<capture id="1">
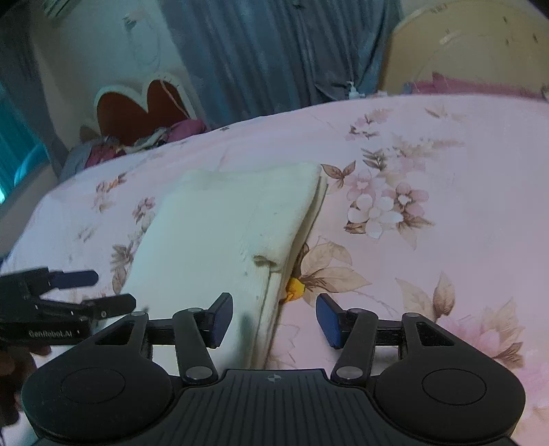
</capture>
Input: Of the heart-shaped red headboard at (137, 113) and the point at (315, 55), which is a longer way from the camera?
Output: heart-shaped red headboard at (137, 113)
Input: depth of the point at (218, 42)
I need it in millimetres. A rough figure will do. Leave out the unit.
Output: 1169
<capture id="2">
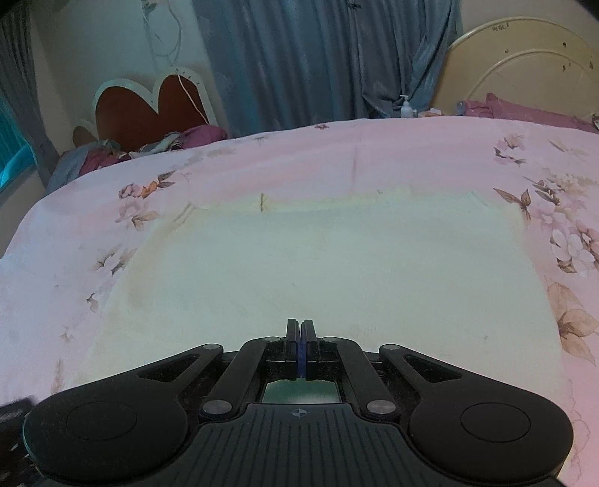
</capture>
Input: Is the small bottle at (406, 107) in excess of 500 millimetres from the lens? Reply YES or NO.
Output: YES.
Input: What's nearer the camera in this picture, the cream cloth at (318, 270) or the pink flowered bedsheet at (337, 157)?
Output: cream cloth
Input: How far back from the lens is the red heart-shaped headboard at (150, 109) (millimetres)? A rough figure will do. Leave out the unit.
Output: 1450
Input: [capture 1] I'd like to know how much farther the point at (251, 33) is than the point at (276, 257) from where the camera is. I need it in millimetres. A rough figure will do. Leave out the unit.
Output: 908
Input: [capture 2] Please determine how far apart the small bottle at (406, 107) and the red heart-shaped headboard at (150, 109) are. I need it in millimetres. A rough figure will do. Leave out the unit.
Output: 1552
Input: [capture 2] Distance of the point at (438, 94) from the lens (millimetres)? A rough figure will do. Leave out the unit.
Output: 1142
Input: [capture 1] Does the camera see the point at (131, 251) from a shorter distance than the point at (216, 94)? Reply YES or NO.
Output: YES.
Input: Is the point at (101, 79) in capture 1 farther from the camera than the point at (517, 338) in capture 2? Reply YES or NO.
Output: YES.
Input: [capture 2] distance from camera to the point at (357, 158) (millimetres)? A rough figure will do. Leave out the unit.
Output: 337
